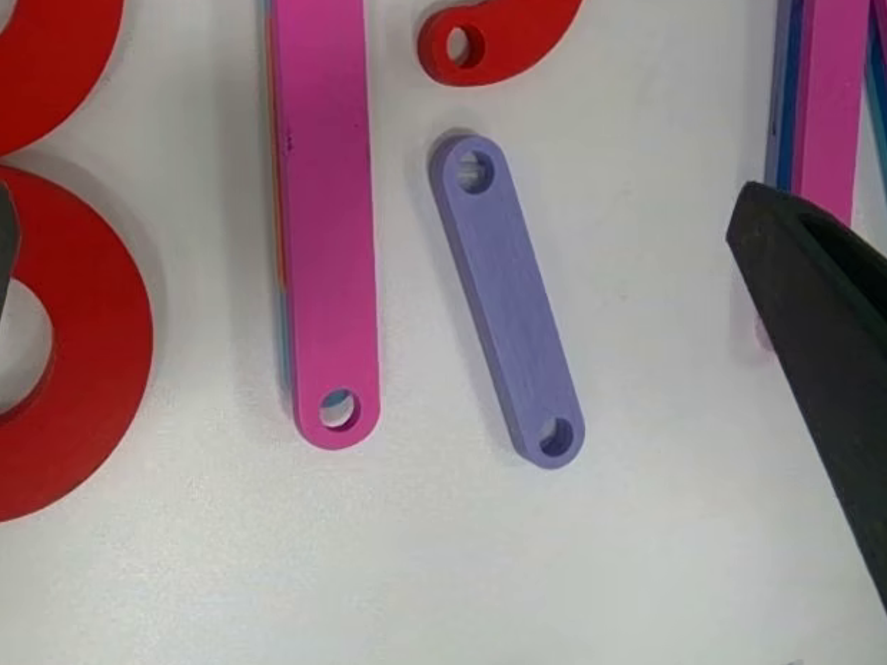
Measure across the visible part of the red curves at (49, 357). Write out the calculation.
Physical span ≈ 6.5 cm
Edge pixels: (38, 176), (58, 499)
Span in the image = √((58 - 38)² + (499 - 176)²) = 324 px
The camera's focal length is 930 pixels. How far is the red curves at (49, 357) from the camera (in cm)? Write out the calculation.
Depth = focal length · physical span / span in the image = 930 · 6.5 / 324 = 18.7 cm
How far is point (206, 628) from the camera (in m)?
0.21
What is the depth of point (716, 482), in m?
0.26
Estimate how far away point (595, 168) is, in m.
0.23
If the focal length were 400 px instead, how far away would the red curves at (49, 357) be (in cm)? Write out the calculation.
Depth = focal length · physical span / span in the image = 400 · 6.5 / 324 = 8.0 cm
